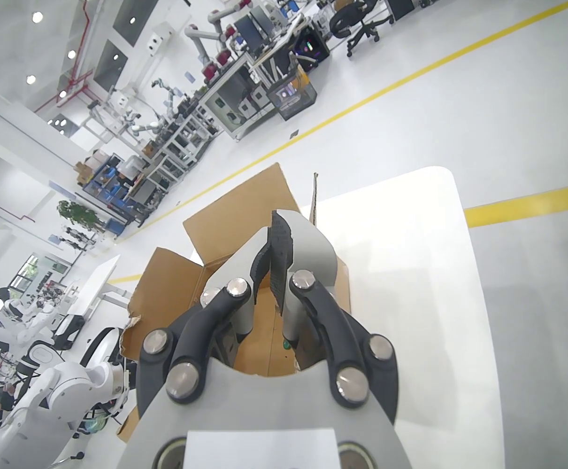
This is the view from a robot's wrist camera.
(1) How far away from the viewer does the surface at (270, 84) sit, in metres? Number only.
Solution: 2.921
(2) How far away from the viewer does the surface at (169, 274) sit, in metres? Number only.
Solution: 0.496
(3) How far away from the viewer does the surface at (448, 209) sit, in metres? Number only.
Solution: 0.411
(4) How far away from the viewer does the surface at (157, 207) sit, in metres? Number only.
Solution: 4.683
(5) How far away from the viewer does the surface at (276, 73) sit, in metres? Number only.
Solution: 2.730
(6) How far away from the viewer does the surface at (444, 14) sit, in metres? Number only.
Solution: 2.019
